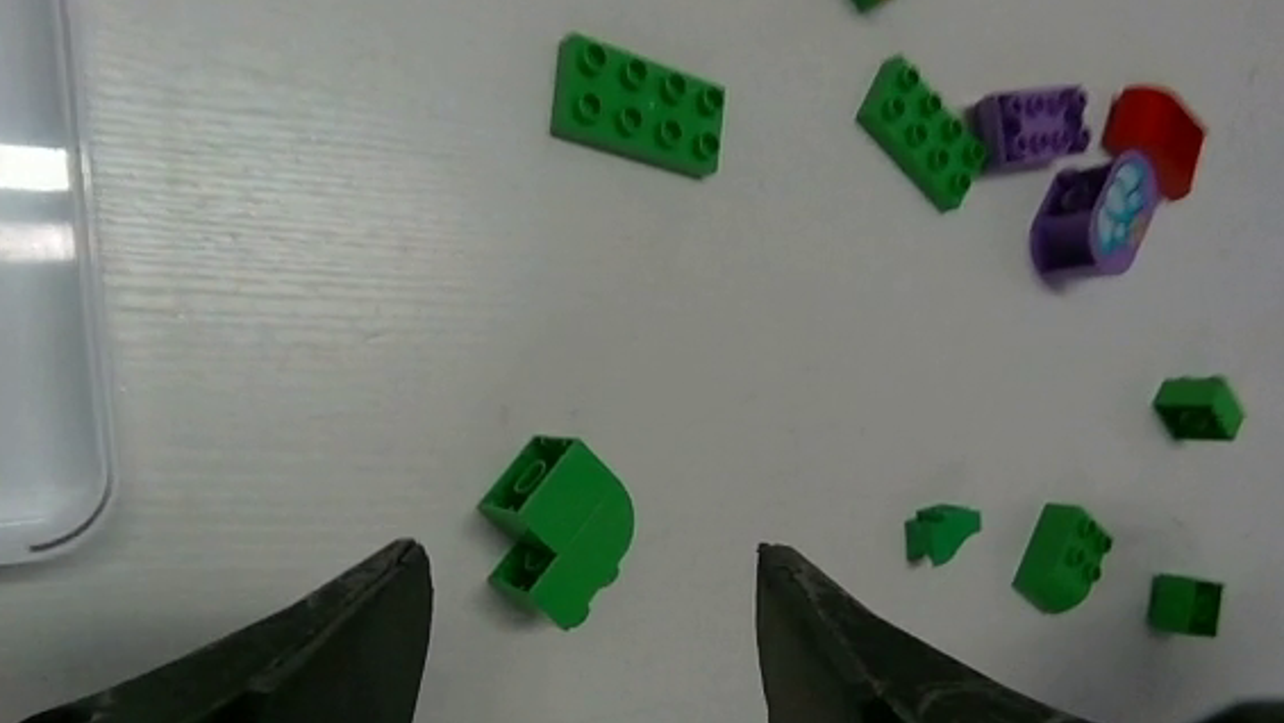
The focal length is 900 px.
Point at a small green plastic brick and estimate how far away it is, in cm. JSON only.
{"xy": [621, 103], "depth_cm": 30.3}
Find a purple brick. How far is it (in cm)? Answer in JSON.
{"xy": [1035, 126], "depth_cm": 39.8}
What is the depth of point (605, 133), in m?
0.30
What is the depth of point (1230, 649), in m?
0.55
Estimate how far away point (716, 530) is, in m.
0.34
